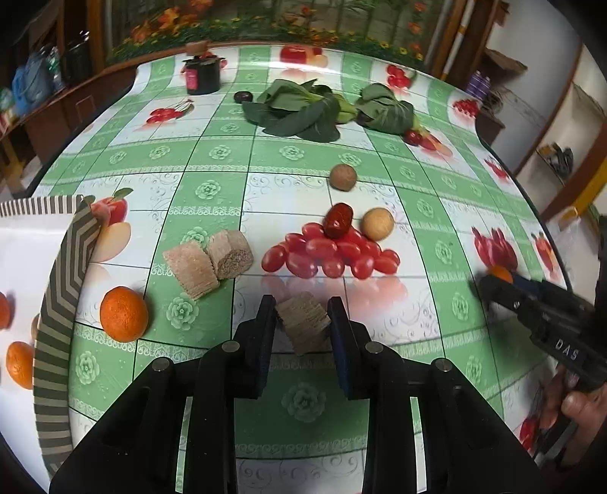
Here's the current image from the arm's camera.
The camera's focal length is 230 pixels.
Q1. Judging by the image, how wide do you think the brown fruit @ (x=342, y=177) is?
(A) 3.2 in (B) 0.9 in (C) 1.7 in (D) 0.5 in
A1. B

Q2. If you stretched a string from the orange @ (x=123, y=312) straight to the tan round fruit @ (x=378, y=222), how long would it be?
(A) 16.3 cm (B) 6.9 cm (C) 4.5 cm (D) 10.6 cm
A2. A

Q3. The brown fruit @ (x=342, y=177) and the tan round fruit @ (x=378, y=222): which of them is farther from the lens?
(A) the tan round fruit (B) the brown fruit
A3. B

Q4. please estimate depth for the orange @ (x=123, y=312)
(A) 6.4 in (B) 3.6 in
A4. B

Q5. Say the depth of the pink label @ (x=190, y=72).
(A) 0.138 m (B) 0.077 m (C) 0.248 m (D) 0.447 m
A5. C

